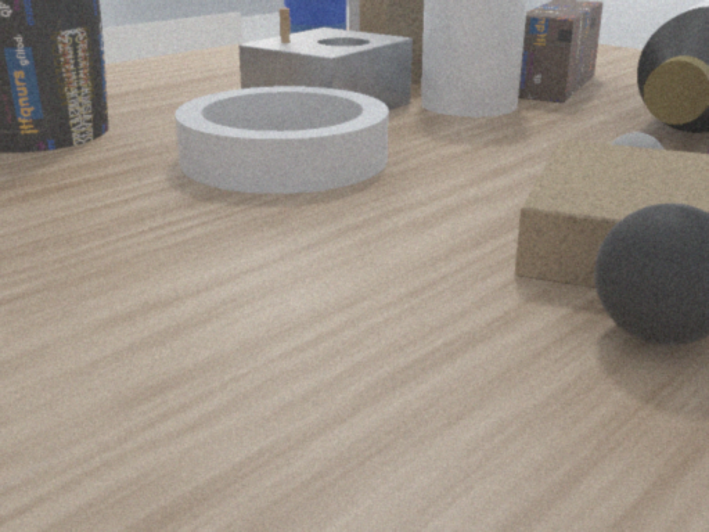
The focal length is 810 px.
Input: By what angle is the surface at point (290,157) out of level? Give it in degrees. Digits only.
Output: 90
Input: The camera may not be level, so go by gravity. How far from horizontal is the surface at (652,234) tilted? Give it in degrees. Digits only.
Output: 39
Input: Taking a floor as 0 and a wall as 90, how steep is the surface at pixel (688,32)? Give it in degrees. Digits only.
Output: 31
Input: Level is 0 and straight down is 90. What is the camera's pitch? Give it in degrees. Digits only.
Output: 25
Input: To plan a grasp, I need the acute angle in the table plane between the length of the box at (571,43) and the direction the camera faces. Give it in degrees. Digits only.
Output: 26
